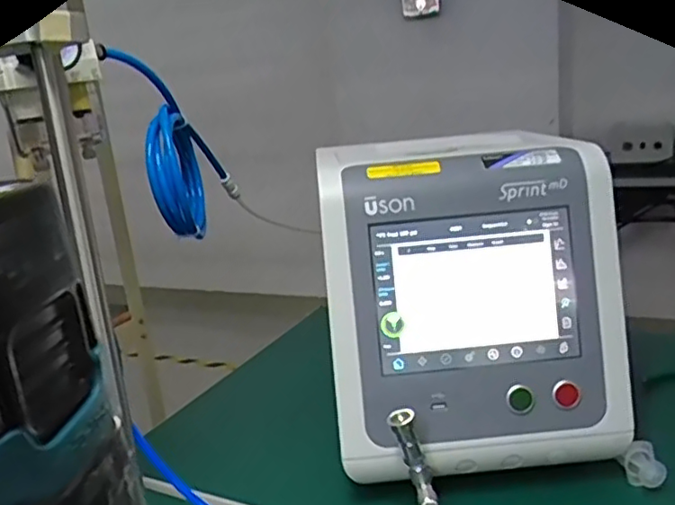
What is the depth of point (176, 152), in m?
0.628
